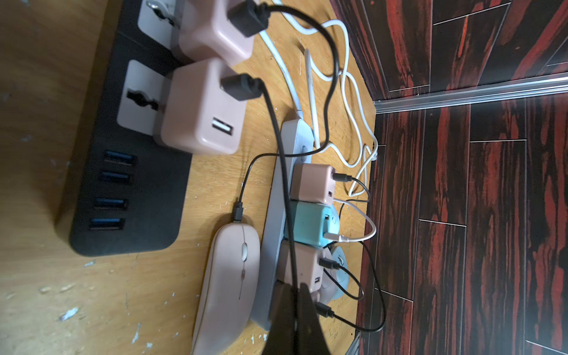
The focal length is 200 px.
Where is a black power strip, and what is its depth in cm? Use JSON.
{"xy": [123, 198], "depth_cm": 10.3}
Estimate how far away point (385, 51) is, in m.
0.474
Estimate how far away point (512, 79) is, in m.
0.504
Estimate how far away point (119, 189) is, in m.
0.101
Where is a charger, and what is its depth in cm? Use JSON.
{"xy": [200, 127], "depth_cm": 9.4}
